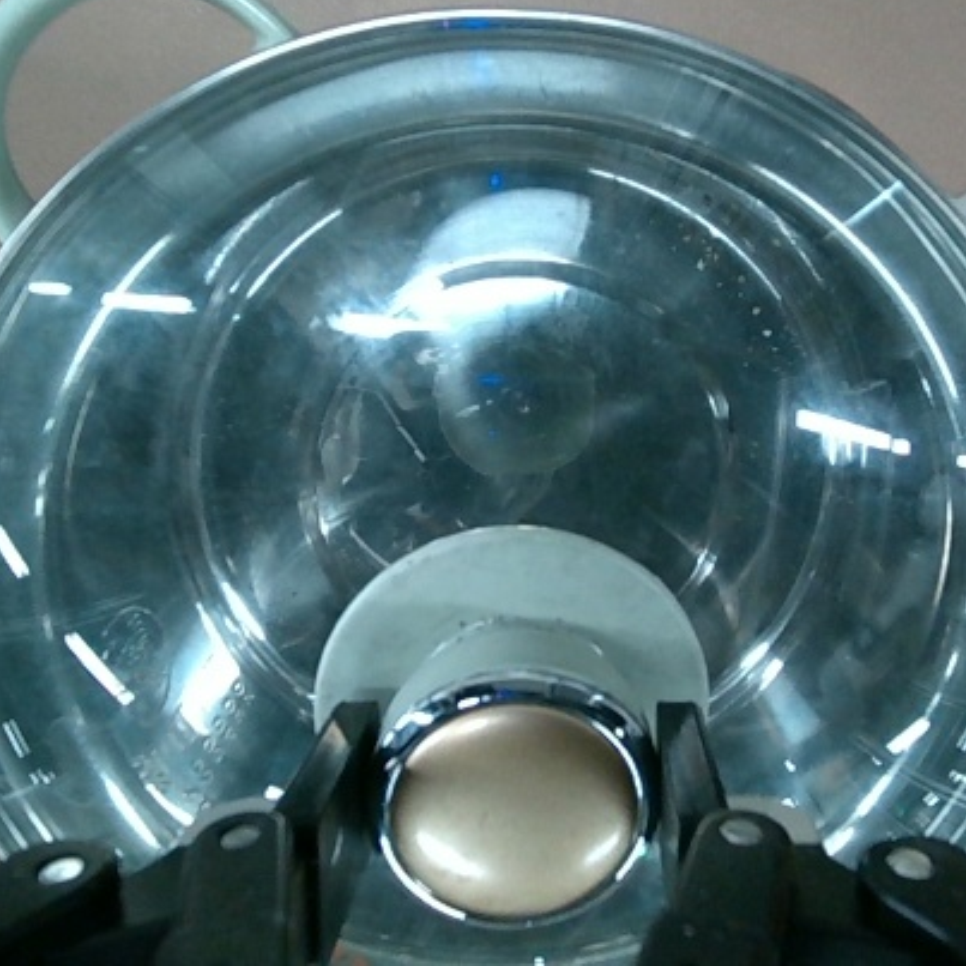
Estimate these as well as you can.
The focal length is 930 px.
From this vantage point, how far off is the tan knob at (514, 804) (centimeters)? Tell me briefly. Relative to the camera, the tan knob at (514, 804) sits at a depth of 13.8 cm.
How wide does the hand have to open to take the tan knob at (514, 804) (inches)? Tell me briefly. The tan knob at (514, 804) is approximately 1.5 in in width.
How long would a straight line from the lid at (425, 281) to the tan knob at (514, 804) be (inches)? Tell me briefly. As the crow flies, the lid at (425, 281) to the tan knob at (514, 804) is 4.5 in.
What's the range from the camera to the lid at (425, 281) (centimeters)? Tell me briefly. The lid at (425, 281) appears at a camera distance of 20.8 cm.
